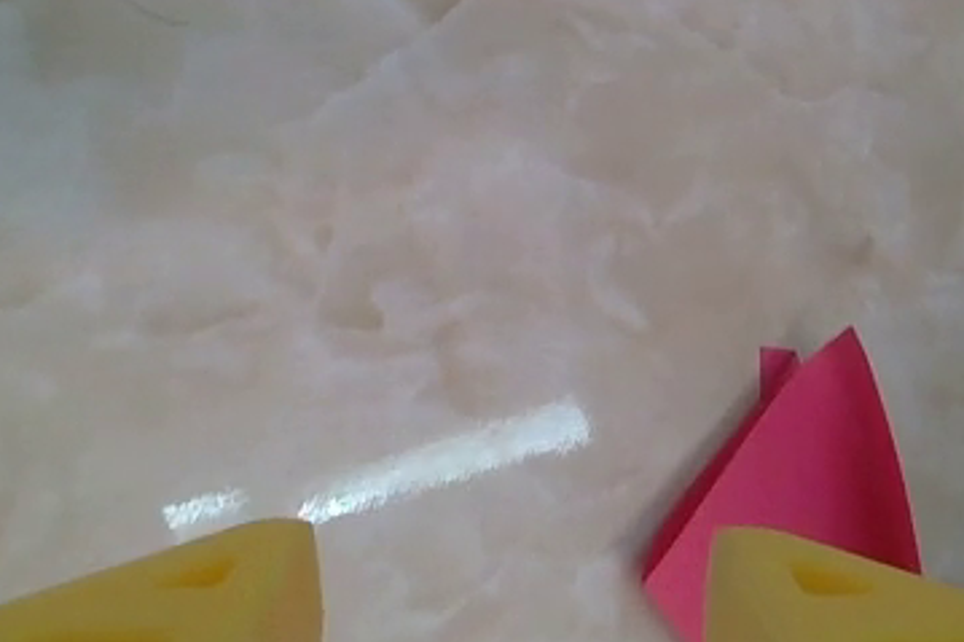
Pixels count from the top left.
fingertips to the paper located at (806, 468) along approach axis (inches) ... 5.6
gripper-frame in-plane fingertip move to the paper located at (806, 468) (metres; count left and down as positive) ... (-0.075, 0.111)
